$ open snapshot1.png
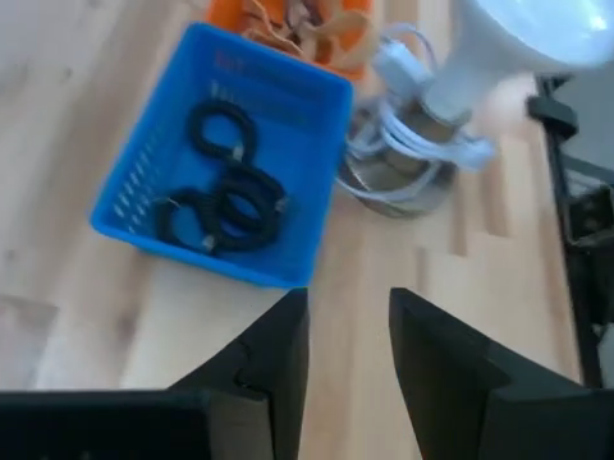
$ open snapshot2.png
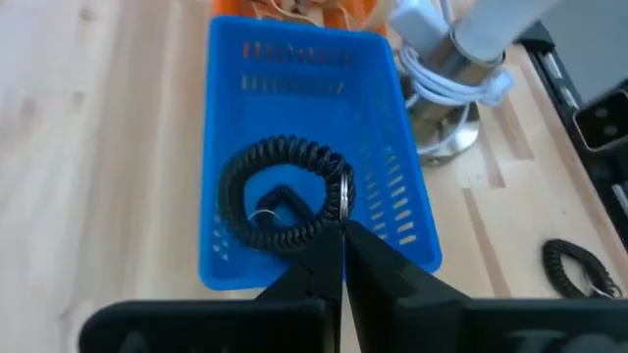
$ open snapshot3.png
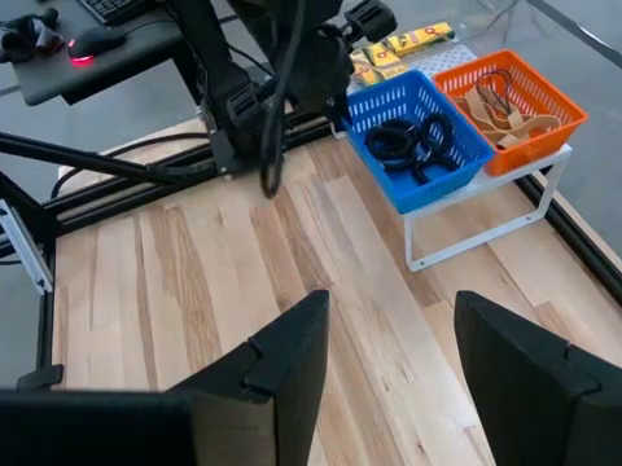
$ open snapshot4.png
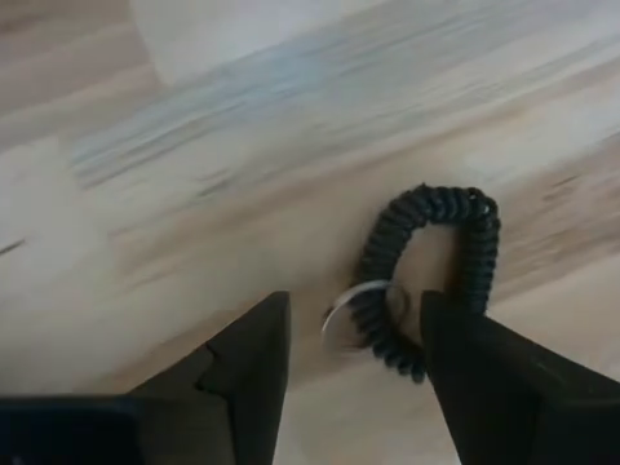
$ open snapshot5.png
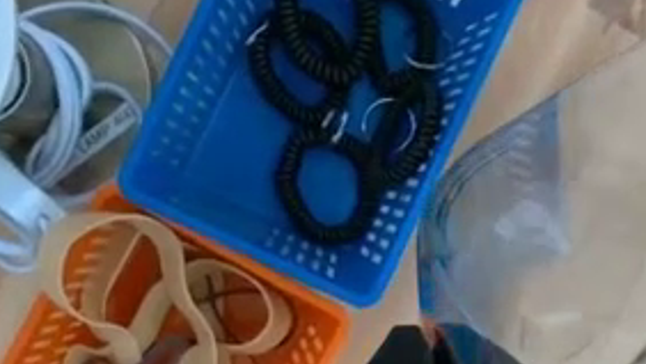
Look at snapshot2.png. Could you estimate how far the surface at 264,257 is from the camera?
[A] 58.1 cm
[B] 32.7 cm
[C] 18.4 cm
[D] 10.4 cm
[C] 18.4 cm
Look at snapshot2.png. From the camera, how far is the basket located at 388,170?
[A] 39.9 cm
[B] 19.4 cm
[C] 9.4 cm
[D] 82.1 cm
[B] 19.4 cm
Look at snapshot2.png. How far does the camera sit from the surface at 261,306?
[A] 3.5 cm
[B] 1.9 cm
[A] 3.5 cm
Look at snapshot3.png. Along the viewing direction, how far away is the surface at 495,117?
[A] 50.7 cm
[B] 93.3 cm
[A] 50.7 cm
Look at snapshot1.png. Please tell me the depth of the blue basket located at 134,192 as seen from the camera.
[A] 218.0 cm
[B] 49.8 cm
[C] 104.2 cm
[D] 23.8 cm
[D] 23.8 cm
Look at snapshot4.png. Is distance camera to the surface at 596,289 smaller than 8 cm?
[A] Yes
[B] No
[B] No
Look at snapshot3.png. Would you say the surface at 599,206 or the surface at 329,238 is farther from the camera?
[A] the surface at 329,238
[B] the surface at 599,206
[B] the surface at 599,206
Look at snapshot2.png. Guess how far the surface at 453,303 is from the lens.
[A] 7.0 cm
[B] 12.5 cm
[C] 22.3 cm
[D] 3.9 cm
[D] 3.9 cm
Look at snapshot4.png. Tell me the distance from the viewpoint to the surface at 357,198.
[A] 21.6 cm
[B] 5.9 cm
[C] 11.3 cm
[C] 11.3 cm
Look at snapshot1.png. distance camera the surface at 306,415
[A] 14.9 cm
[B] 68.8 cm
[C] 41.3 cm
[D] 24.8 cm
[D] 24.8 cm
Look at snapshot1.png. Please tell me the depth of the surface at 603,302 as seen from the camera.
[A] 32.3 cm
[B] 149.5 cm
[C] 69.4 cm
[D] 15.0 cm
[A] 32.3 cm
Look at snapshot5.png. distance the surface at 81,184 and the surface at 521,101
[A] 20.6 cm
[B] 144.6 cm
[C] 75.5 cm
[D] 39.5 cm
[A] 20.6 cm
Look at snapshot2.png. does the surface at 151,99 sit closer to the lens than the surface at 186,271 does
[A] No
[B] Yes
[A] No
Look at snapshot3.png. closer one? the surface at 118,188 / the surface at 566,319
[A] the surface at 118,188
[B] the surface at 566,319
[B] the surface at 566,319
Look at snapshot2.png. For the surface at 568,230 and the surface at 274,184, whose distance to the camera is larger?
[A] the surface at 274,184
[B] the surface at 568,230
[B] the surface at 568,230
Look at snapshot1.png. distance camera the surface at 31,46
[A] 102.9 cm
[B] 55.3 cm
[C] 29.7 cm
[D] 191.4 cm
[C] 29.7 cm
